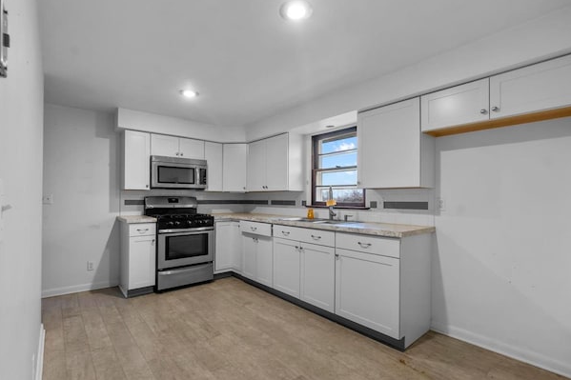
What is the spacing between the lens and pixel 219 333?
2699 mm

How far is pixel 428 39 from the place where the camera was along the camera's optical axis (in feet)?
7.43

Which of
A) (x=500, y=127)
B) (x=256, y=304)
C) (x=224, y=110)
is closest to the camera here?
(x=500, y=127)

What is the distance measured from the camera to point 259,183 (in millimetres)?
4731

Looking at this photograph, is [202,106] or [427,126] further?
[202,106]

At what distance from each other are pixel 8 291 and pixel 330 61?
2555mm

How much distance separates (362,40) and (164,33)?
147 centimetres

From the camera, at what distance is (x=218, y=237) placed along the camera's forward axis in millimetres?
4466

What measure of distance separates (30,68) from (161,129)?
2764mm

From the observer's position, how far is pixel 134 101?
3.64m

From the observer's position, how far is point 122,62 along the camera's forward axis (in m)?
2.62

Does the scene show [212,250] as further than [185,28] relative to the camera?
Yes

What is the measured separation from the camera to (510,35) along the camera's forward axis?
2.14 m

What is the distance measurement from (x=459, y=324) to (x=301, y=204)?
2399mm

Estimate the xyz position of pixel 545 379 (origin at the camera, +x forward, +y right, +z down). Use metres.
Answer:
(2.10, 1.81, 1.32)

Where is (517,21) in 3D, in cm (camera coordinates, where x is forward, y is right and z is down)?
(205, 158, -115)

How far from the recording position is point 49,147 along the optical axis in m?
3.74

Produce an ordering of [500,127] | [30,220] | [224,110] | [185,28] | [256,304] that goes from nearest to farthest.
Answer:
[30,220] → [185,28] → [500,127] → [256,304] → [224,110]

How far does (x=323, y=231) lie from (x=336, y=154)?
1382 millimetres

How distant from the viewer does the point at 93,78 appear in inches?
117

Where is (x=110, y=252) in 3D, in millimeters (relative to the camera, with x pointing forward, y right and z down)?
(4122, -2421, 868)

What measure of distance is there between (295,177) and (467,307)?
2524mm
